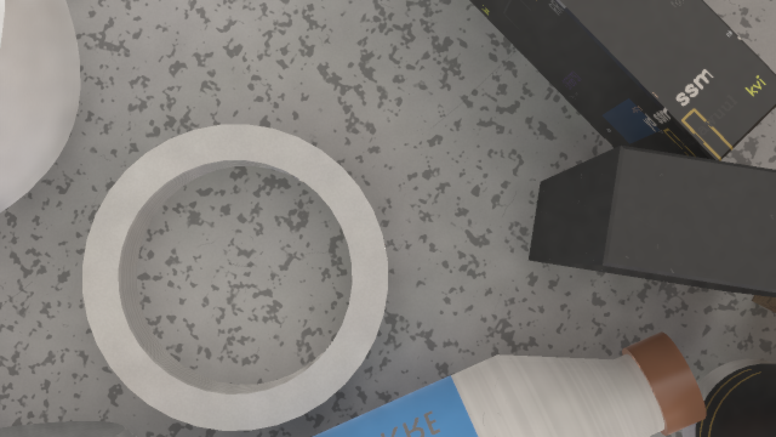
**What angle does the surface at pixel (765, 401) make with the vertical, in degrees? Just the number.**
0

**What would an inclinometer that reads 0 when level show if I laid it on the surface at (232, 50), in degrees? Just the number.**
0

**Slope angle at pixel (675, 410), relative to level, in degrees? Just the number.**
25

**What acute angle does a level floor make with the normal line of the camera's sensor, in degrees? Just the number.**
88

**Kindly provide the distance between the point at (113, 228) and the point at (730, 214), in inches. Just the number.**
7.6

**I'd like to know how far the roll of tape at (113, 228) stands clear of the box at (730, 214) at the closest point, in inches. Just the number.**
1.9

